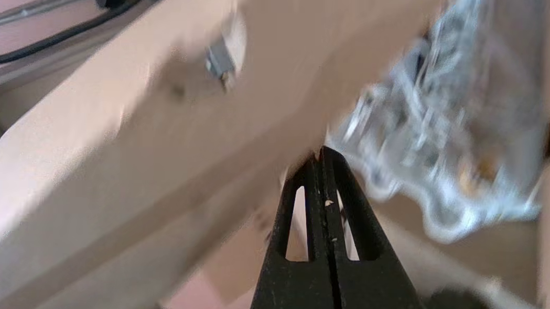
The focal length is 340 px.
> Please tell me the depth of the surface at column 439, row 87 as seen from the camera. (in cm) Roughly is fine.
25 centimetres.
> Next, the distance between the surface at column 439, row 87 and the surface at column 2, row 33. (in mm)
896 millimetres.
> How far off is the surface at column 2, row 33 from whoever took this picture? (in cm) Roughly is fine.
76 centimetres.
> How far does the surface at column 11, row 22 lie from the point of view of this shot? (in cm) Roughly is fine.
76 centimetres.
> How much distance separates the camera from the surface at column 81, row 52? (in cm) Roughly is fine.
82 centimetres.
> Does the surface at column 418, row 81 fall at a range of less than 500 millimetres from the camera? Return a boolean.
True
